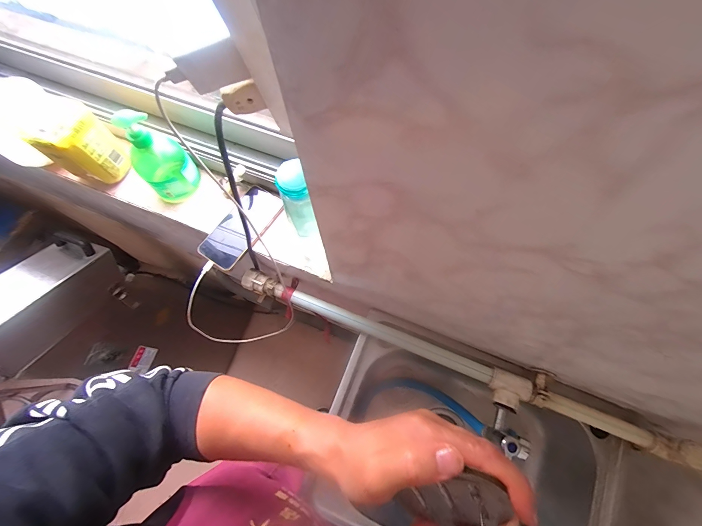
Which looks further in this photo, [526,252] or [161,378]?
[161,378]

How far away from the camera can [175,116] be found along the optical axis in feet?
1.780

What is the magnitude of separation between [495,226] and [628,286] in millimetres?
95

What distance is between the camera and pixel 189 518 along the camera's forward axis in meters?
0.297

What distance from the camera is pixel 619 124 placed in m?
0.115

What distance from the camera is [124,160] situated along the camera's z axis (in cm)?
56.0

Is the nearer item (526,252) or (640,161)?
(640,161)

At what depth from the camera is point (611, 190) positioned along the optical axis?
0.141 m

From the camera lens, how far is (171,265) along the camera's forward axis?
5.079ft

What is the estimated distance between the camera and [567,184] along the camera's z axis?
148 mm

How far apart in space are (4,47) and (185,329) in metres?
0.773

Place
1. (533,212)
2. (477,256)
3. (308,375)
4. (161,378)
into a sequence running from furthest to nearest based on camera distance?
(308,375), (161,378), (477,256), (533,212)

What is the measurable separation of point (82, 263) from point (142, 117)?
19.02 inches

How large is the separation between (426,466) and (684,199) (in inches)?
7.23

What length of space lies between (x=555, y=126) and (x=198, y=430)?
354 mm

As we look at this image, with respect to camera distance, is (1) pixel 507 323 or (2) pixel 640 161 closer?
(2) pixel 640 161

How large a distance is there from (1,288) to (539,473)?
113.0 centimetres

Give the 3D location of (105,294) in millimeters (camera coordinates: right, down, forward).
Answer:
(-625, 79, 814)

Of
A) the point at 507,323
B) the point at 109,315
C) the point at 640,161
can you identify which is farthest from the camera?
the point at 109,315

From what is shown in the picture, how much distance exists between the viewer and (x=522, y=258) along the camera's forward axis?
22.4cm

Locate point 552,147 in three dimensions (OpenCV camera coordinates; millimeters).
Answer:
(84, -48, 133)

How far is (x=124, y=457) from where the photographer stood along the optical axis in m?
0.259

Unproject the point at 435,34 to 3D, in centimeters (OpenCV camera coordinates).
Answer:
(2.9, -7.9, 11.0)
